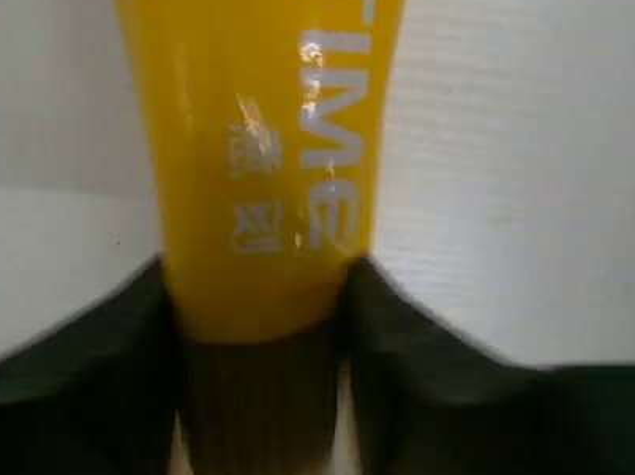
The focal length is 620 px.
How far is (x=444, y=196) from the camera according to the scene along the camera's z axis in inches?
6.59

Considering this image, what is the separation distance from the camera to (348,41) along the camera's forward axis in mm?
117

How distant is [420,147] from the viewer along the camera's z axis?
160mm

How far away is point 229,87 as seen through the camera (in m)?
0.107

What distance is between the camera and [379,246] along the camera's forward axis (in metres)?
0.173

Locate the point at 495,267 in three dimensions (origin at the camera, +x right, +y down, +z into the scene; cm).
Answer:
(5.0, 0.8, 17.8)

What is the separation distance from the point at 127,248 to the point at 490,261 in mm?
101

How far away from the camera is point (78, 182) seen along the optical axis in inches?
6.24

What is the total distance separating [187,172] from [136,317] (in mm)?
29

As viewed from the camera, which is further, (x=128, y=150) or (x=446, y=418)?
(x=128, y=150)

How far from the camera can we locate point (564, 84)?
0.155 meters

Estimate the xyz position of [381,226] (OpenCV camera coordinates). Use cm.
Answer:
(1.7, -0.3, 17.0)

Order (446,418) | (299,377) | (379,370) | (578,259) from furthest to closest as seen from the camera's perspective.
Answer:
(578,259) → (299,377) → (379,370) → (446,418)

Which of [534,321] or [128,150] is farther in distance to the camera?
[534,321]

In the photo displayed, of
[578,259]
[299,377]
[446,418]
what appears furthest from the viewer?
[578,259]

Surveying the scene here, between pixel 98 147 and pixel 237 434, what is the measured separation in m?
0.079

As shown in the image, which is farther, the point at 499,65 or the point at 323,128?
the point at 499,65

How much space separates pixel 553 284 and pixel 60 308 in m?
0.142

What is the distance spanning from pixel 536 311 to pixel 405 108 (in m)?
0.075

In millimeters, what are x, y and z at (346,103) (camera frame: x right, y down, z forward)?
(6, -26, 120)

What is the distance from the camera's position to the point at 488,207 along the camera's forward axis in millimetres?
170

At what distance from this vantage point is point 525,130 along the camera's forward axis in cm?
16.0

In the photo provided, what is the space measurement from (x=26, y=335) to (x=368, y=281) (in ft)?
0.380
